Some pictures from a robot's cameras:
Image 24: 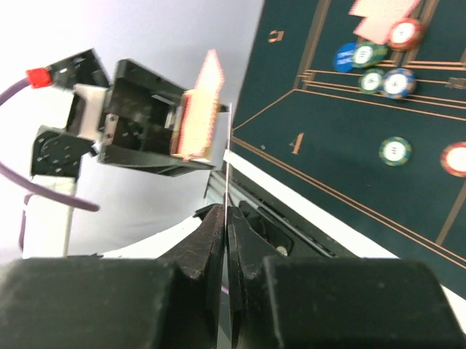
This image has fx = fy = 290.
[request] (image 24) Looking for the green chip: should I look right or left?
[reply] right
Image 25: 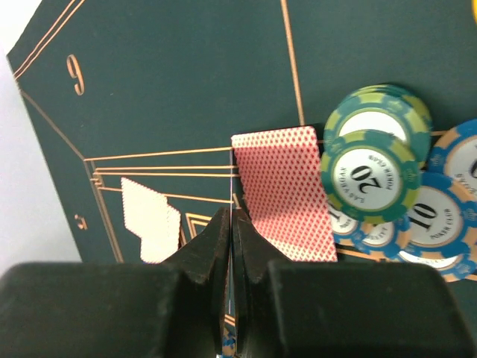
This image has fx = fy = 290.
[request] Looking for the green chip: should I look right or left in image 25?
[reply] right
